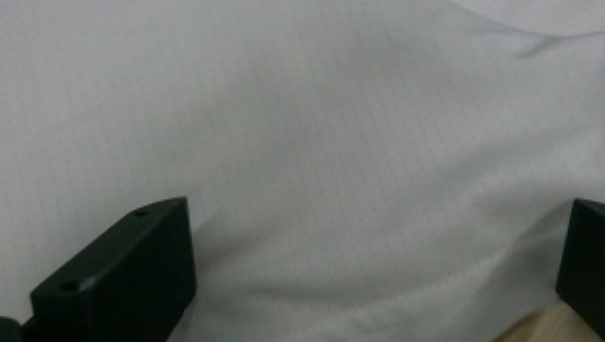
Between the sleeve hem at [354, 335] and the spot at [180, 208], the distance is 5.7 cm.
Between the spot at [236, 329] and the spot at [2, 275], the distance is 6.3 cm.
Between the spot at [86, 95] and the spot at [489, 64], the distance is 12.2 cm.
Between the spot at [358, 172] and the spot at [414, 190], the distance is 1.7 cm.
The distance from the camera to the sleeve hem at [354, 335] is 11.1 cm.
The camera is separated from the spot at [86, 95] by 13.3 cm.
